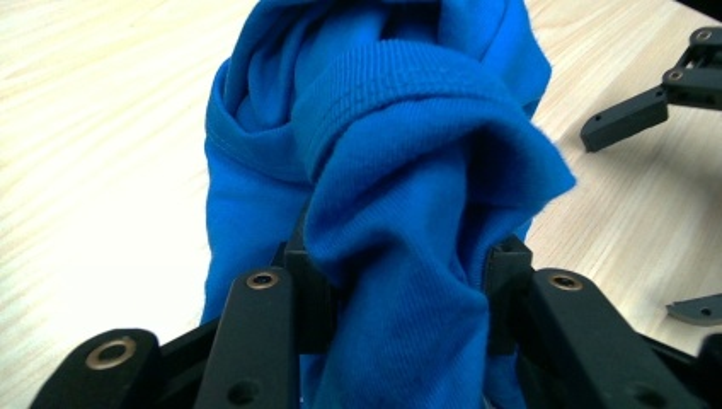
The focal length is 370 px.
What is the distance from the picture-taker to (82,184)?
17.4cm

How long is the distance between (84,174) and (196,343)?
156 mm

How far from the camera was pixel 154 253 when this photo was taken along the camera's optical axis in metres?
0.161

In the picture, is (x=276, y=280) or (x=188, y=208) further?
(x=188, y=208)

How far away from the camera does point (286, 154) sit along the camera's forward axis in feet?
0.282

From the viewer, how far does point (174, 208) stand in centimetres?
17.2

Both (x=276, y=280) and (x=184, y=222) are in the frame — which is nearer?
(x=276, y=280)

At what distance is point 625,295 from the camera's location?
0.170 meters

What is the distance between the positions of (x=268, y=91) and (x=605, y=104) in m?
0.235

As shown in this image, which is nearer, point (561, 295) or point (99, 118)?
point (561, 295)

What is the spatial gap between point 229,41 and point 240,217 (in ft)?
0.604

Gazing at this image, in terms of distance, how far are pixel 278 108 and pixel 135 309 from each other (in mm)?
116

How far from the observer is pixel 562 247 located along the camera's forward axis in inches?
7.09

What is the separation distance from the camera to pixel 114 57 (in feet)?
0.721

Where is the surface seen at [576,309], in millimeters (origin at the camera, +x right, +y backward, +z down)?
(37, -63, 18)

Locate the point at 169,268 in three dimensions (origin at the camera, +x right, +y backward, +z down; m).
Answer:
(-0.082, -0.158, 0.027)

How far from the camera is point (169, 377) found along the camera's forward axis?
64mm
